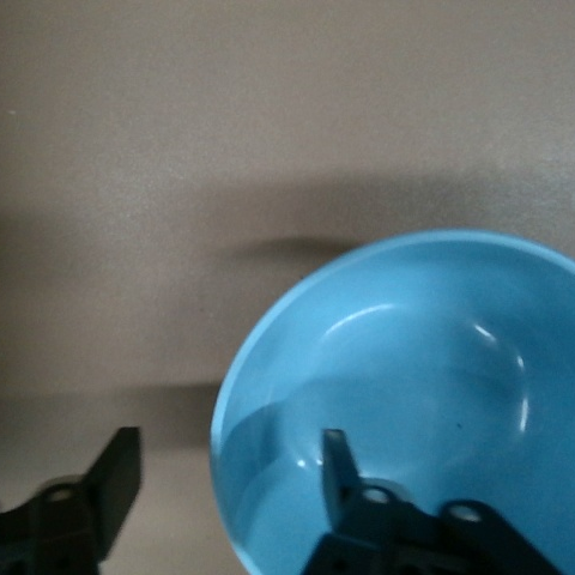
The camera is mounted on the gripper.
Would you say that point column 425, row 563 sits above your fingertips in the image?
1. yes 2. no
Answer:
2.
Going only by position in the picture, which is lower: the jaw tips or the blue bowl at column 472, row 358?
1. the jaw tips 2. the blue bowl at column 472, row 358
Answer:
1.
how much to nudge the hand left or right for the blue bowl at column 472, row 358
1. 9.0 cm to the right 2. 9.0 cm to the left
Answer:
1.
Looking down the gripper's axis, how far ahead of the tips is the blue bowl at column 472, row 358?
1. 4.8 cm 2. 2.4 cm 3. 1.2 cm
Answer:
3.
